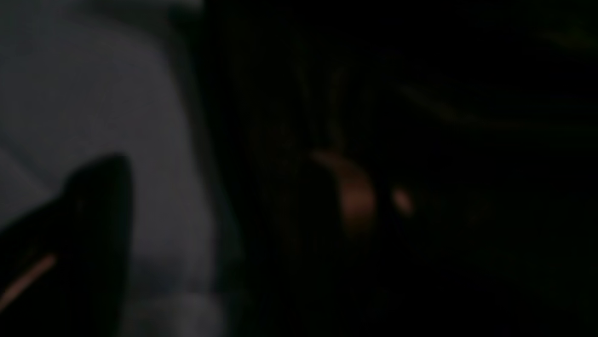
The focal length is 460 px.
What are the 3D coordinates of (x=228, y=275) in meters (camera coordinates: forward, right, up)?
(0.138, -0.022, -0.033)

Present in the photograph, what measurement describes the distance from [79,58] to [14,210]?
50mm

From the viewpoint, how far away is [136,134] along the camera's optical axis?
0.455 ft

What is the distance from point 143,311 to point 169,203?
0.110 ft

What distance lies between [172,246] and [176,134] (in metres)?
0.035

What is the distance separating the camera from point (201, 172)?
0.466 ft

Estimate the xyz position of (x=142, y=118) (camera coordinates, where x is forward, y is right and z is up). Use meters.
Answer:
(0.140, -0.048, 0.015)

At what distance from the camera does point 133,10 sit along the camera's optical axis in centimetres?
14.6

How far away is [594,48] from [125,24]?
16.3cm

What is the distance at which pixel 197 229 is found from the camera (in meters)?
0.138

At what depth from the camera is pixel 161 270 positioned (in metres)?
0.133

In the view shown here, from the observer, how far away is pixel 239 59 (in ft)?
0.490

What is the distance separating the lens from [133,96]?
14.1 cm

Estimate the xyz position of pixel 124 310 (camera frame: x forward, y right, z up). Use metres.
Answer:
(0.128, -0.051, -0.042)

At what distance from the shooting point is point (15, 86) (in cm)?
13.1

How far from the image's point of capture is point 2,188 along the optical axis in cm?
12.5

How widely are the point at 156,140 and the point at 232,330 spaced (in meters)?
0.063

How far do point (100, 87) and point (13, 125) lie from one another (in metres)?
0.028
